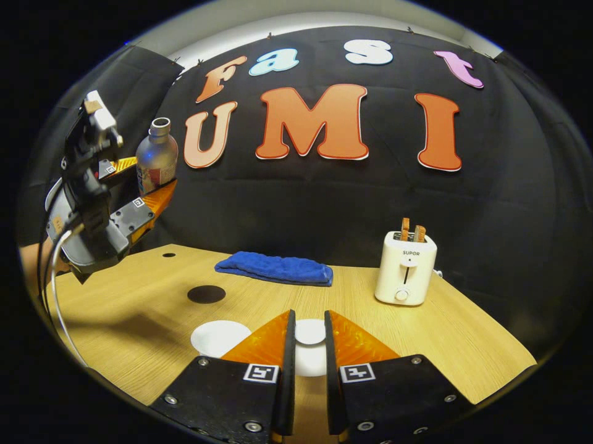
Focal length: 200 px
Determine the distance from the dark round coaster at <206, 293> to pixel <228, 301>.
7.2 centimetres
What margin of depth does the blue cloth at <275, 269> have over the cream toaster at <406, 276>?
21.4 centimetres
If I'm looking through this camera, how far away is the dark round coaster at <206, 293>?
43.1 centimetres
